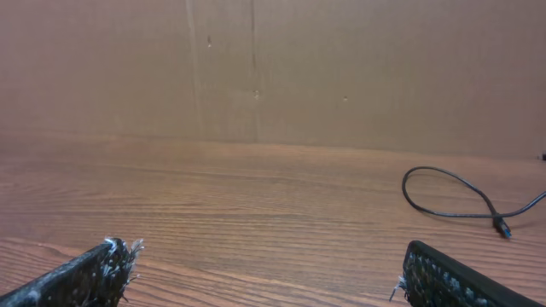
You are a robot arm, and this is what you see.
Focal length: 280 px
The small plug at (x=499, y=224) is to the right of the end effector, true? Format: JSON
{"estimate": true}
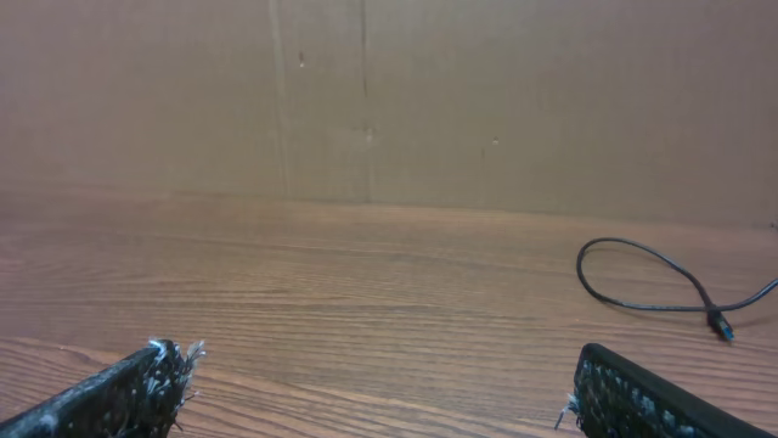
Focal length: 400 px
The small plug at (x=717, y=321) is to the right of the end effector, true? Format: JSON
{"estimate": true}
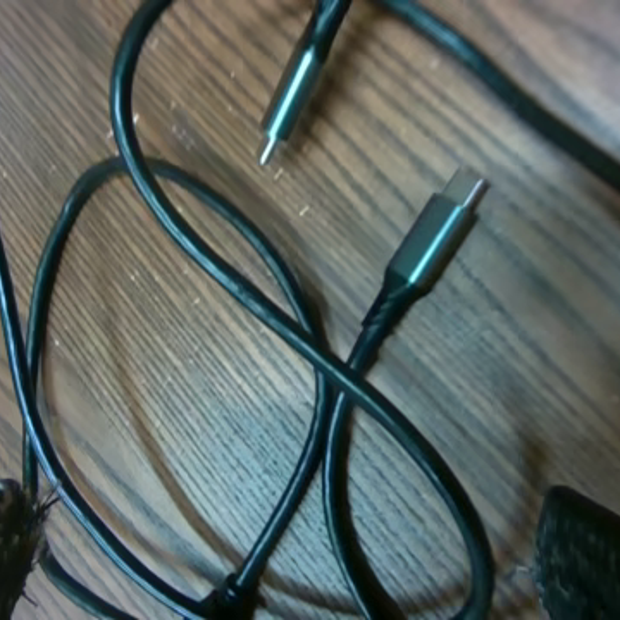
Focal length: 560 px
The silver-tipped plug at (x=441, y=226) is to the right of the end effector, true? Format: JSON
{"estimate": true}
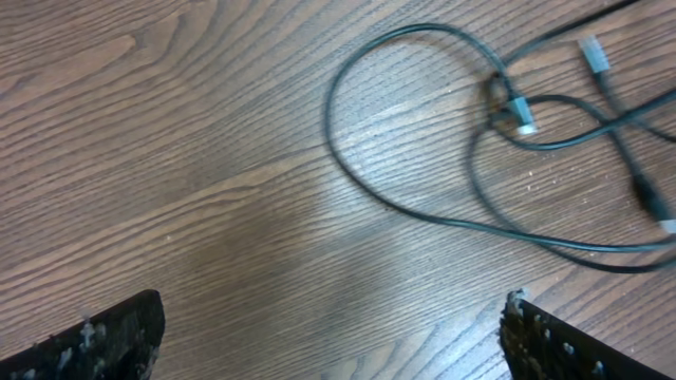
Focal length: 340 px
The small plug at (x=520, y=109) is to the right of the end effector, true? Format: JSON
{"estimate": true}
